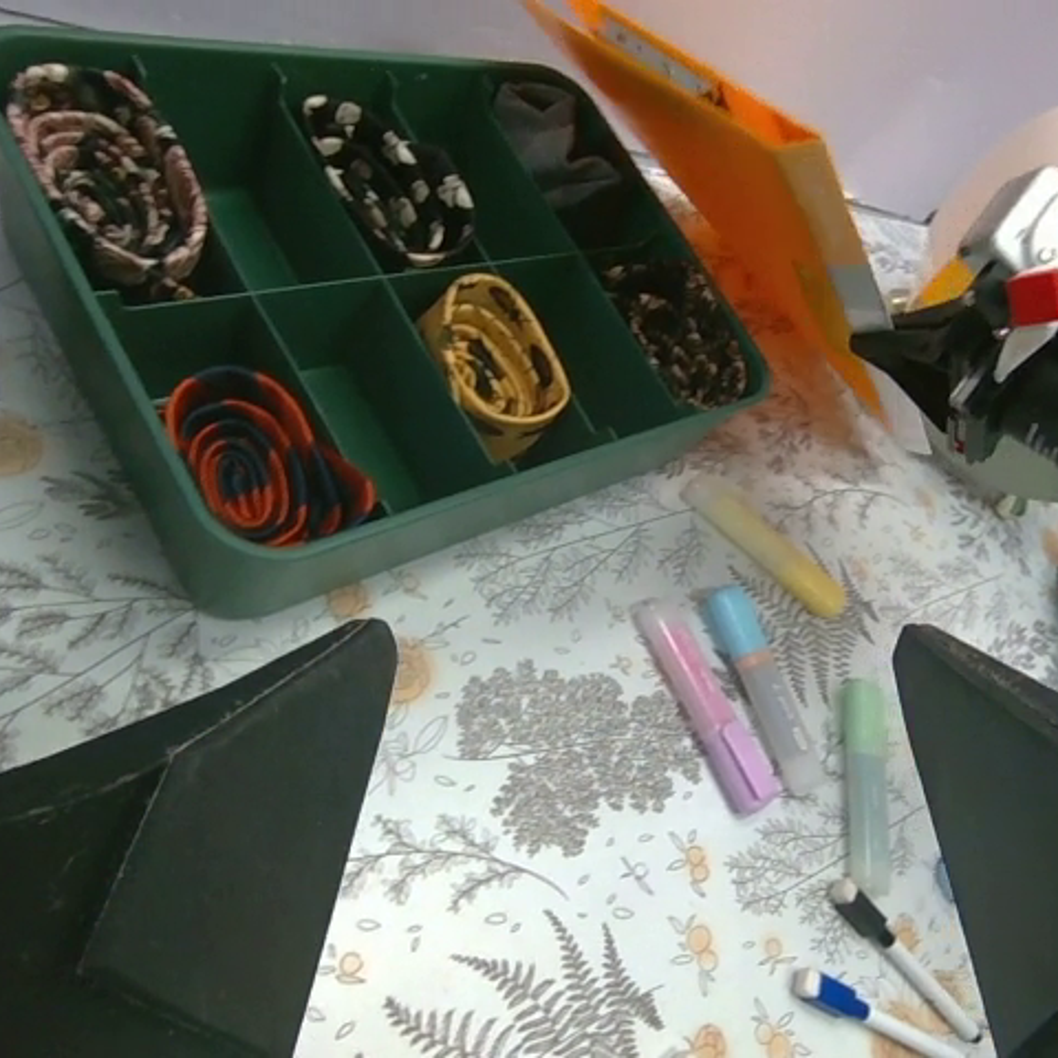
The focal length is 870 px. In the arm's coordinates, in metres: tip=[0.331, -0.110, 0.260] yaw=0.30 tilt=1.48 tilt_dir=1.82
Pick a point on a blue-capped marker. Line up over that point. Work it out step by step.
Blue-capped marker: pixel (735, 618)
Where the gripper would land: (312, 889)
Error right in the picture ≈ 0.186 m
Error up in the picture ≈ 0.158 m
Picture right, in the arm's axes = (cos(yaw), sin(yaw)) = (cos(0.30), sin(0.30)) = (0.955, 0.296)
Picture up, in the arm's axes = (-sin(yaw), cos(yaw)) = (-0.296, 0.955)
Move = error right * picture right + error up * picture up = 0.186 * (0.955, 0.296) + 0.158 * (-0.296, 0.955) = (0.131, 0.206) m
Goal = tip + move = (0.331, -0.110) + (0.131, 0.206) = (0.462, 0.096) m
Length of the move = sqrt(0.131^2 + 0.206^2) = 0.244 m
Already lined up (within 0.02 m)? 0.244 >= 0.02, so no
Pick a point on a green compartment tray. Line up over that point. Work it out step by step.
Green compartment tray: pixel (298, 303)
Where the gripper would land: (312, 889)
Error right in the picture ≈ -0.069 m
Error up in the picture ≈ 0.214 m
Picture right, in the arm's axes = (cos(yaw), sin(yaw)) = (cos(0.30), sin(0.30)) = (0.955, 0.296)
Picture up, in the arm's axes = (-sin(yaw), cos(yaw)) = (-0.296, 0.955)
Move = error right * picture right + error up * picture up = -0.069 * (0.955, 0.296) + 0.214 * (-0.296, 0.955) = (-0.129, 0.184) m
Goal = tip + move = (0.331, -0.110) + (-0.129, 0.184) = (0.202, 0.074) m
Length of the move = sqrt((-0.129)^2 + 0.184^2) = 0.225 m
Already lined up (within 0.02 m)? 0.225 >= 0.02, so no
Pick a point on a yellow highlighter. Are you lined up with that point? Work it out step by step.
Yellow highlighter: pixel (708, 497)
Where the gripper would land: (312, 889)
Error right in the picture ≈ 0.174 m
Error up in the picture ≈ 0.239 m
Picture right, in the arm's axes = (cos(yaw), sin(yaw)) = (cos(0.30), sin(0.30)) = (0.955, 0.296)
Picture up, in the arm's axes = (-sin(yaw), cos(yaw)) = (-0.296, 0.955)
Move = error right * picture right + error up * picture up = 0.174 * (0.955, 0.296) + 0.239 * (-0.296, 0.955) = (0.095, 0.280) m
Goal = tip + move = (0.331, -0.110) + (0.095, 0.280) = (0.426, 0.170) m
Length of the move = sqrt(0.095^2 + 0.280^2) = 0.296 m
Lined up (within 0.02 m)? 0.296 >= 0.02, so no
